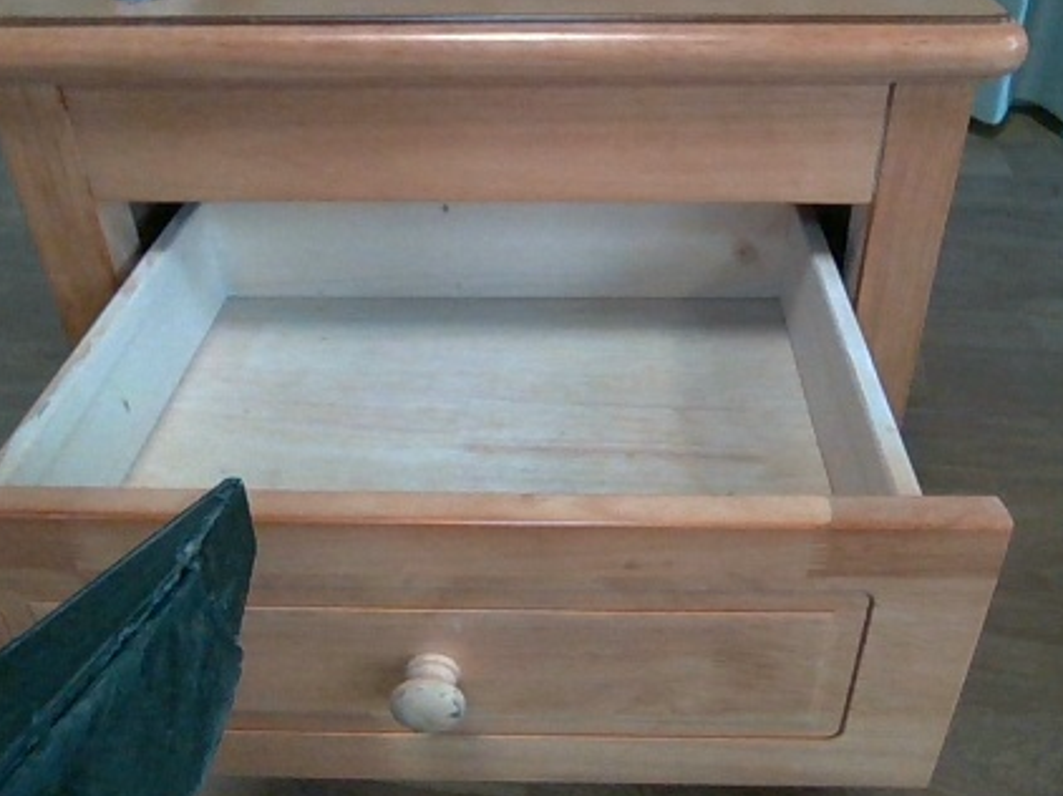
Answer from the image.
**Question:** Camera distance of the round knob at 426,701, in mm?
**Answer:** Around 328 millimetres

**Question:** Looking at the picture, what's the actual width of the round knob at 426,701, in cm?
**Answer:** Around 2.2 centimetres

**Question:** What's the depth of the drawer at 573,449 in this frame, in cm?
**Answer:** Around 49.0 centimetres

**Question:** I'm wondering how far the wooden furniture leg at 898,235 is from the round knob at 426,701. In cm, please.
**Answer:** Around 30.2 centimetres

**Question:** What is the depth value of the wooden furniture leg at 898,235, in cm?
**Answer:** Around 48.1 centimetres

